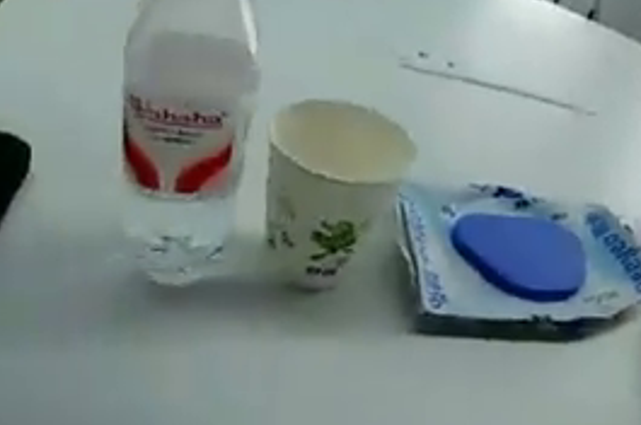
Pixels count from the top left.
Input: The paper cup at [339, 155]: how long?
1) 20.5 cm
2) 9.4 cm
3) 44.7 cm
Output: 2) 9.4 cm
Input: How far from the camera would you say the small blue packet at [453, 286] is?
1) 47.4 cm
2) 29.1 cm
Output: 2) 29.1 cm
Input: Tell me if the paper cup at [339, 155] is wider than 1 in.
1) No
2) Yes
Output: 2) Yes
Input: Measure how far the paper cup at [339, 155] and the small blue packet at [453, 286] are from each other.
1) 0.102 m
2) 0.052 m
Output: 1) 0.102 m
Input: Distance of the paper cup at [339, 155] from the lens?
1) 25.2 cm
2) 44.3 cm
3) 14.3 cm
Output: 1) 25.2 cm
